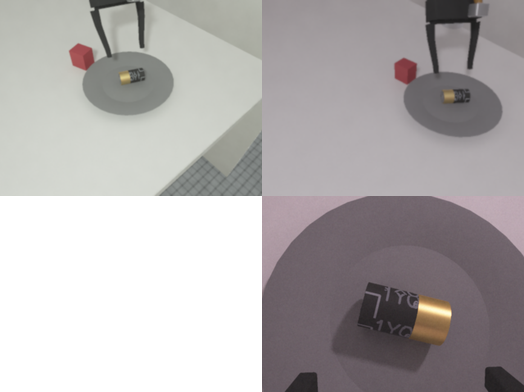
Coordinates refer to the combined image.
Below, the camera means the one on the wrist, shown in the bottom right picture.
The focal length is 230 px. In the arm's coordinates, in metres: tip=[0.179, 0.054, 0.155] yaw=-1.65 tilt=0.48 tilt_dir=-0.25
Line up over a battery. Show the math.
Battery: pixel (405, 314)
Going straight down, the gripper lands at: (388, 374)
Error right in the picture ≈ 0.009 m
Error up in the picture ≈ 0.038 m
Picture right, in the arm's axes = (cos(yaw), sin(yaw)) = (cos(-1.65), sin(-1.65)) = (-0.079, -0.997)
Picture up, in the arm's axes = (-sin(yaw), cos(yaw)) = (0.997, -0.079)
Move = error right × picture right + error up × picture up = 0.009 × (-0.079, -0.997) + 0.038 × (0.997, -0.079) = (0.037, -0.012) m
New position = tip + move = (0.179, 0.054) + (0.037, -0.012) = (0.216, 0.042) m
Length of the move = √(0.037² + (-0.012)²) = 0.039 m
Lined up before the move (within 0.02 m)? 0.039 ≥ 0.02, so no
